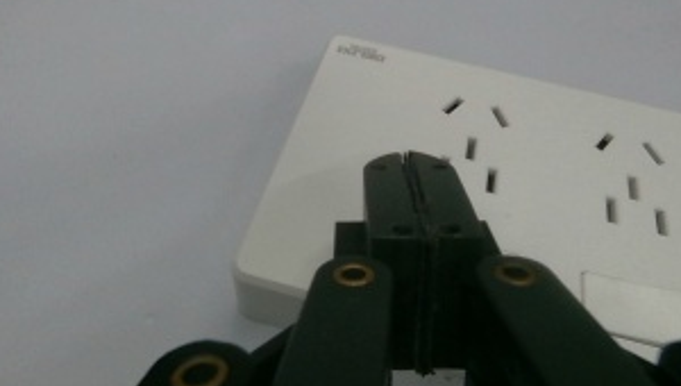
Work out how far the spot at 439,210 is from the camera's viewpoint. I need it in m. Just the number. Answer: 0.085
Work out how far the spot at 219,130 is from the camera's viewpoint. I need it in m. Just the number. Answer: 0.163
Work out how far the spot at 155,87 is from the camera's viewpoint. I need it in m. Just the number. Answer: 0.172
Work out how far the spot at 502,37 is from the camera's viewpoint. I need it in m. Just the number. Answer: 0.197
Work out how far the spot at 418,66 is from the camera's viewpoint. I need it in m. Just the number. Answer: 0.148
